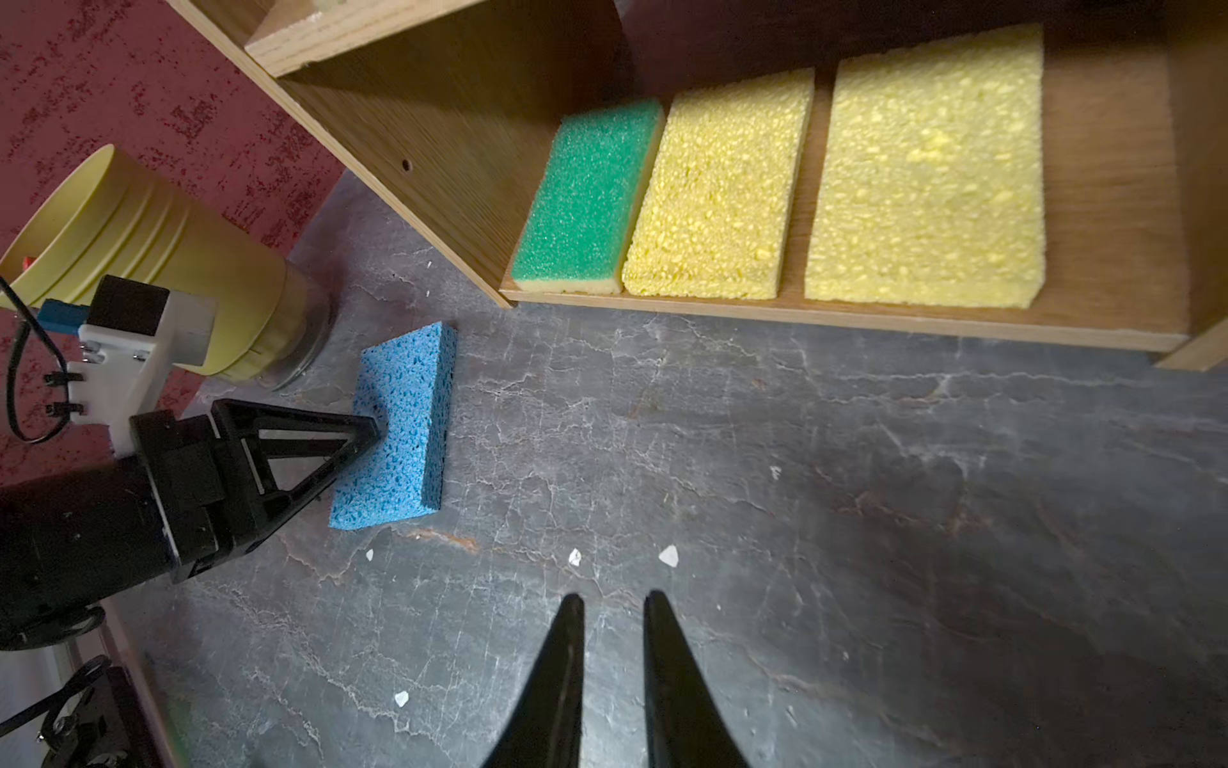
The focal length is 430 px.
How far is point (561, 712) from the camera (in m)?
0.063
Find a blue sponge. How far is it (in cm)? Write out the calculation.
Pixel: (405, 411)
Endpoints: (384, 523), (402, 335)
Span in the image = √((402 − 384)² + (523 − 335)²) = 189 px
Physical span ≈ 12.2 cm
Distance = focal length × physical span / span in the image = 430 × 12.2 / 189 = 27.8 cm
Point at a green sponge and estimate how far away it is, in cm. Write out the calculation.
Pixel: (589, 199)
Endpoints: (561, 293), (610, 108)
Span in the image = √((610 − 561)² + (293 − 108)²) = 191 px
Physical span ≈ 11.7 cm
Distance = focal length × physical span / span in the image = 430 × 11.7 / 191 = 26.3 cm
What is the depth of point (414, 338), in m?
0.305
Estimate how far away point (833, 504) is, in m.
0.178
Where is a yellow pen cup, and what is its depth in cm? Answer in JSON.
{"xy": [152, 253], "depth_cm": 27.7}
